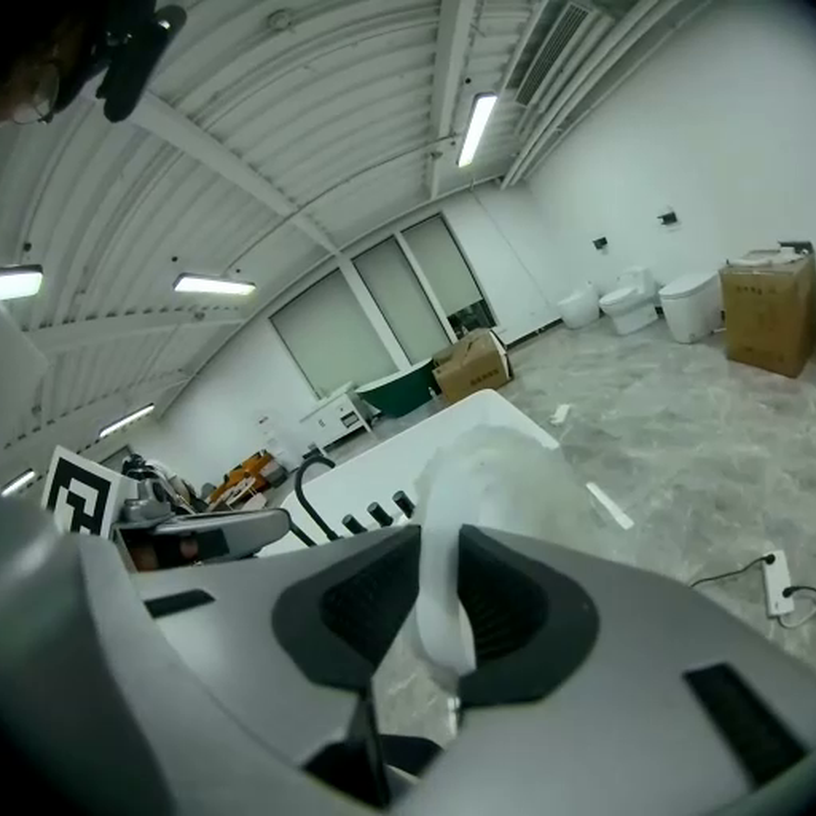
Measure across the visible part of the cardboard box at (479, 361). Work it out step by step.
Physical span ≈ 81.0 cm
Opposite edges: (437, 383), (503, 350)
Span in pixels = √((503 - 437)² + (383 - 350)²) = 74 px
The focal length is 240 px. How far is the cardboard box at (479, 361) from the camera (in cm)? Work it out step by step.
Depth = focal length × physical span / span in pixels = 240 × 81.0 / 74 = 262.7 cm
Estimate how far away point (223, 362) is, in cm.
369.5
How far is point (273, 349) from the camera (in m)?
3.776
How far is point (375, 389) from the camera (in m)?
3.431
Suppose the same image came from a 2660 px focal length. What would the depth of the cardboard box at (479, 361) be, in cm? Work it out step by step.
Depth = focal length × physical span / span in pixels = 2660 × 81.0 / 74 = 2911.6 cm
